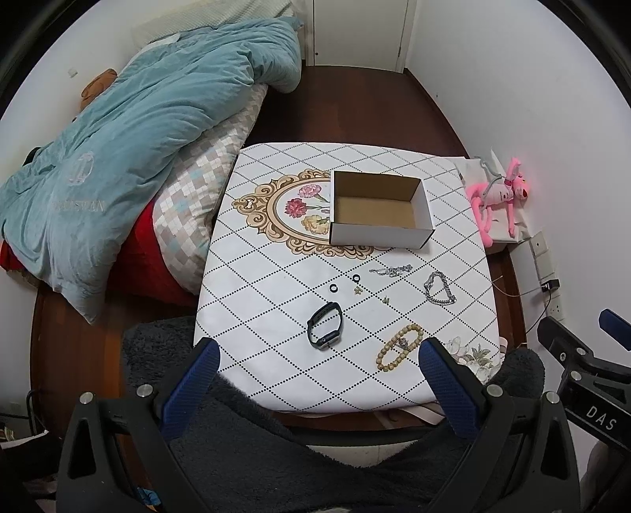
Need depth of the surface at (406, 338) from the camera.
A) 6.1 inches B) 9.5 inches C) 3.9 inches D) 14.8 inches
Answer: D)
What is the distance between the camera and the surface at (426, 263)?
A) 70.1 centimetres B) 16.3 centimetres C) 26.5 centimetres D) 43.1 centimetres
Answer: D)
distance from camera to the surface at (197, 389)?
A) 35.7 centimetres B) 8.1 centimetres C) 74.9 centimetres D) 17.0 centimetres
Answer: B)
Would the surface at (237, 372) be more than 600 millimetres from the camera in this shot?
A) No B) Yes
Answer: A)
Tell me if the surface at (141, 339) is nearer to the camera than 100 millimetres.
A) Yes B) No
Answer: B)
